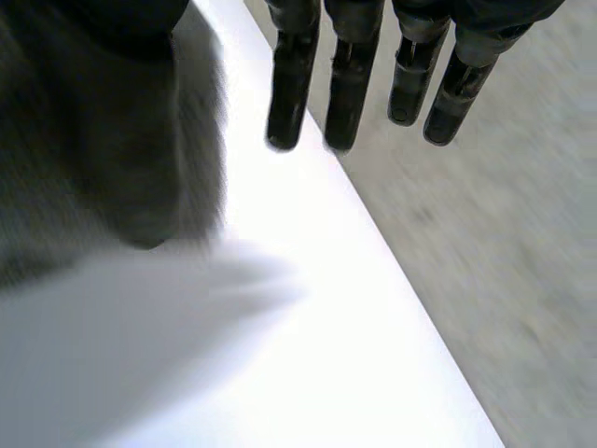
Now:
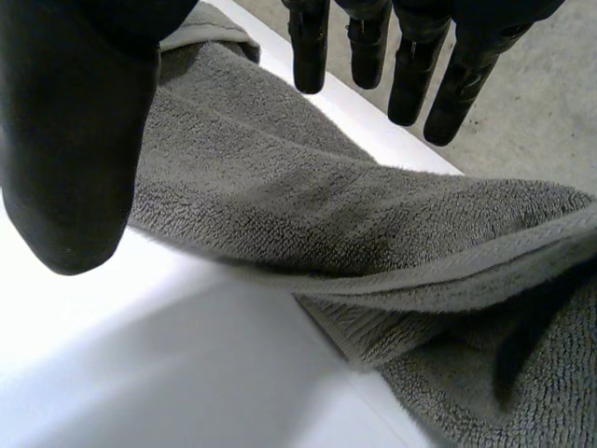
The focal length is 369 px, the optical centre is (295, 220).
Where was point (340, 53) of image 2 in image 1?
[321, 88]
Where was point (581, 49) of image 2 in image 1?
[551, 182]
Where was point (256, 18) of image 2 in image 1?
[253, 17]
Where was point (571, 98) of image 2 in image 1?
[526, 228]
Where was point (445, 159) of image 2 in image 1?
[385, 239]
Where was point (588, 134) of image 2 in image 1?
[529, 272]
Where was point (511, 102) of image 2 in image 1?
[468, 207]
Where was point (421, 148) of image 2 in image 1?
[363, 219]
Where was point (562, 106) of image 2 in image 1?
[514, 232]
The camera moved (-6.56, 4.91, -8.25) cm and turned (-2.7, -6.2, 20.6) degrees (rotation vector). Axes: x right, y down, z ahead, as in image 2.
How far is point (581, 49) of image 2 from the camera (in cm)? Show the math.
Match in image 1: (551, 182)
Lens distortion: small
With the camera's turn undone = (551, 182) rotated by (2.7, 6.2, -20.6) degrees = (581, 57)
Parallax in y = 57 − 49 = 8 px, too small to triangulate
Depth by eye ≈ 50.8 cm
